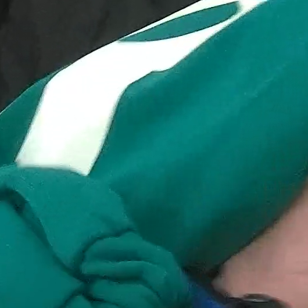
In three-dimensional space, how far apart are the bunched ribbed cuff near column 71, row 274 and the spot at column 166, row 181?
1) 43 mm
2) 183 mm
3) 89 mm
1
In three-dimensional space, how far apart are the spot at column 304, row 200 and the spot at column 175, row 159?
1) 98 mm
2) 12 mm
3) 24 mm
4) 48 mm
4
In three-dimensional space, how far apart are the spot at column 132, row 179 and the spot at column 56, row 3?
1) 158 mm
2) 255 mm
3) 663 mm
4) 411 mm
1
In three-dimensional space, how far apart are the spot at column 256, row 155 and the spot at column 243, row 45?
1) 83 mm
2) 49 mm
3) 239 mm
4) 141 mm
2
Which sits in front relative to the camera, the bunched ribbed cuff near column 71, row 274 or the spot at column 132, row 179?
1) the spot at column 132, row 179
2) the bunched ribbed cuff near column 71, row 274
2
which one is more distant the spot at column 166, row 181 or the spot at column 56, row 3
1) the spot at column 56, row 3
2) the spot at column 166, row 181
1
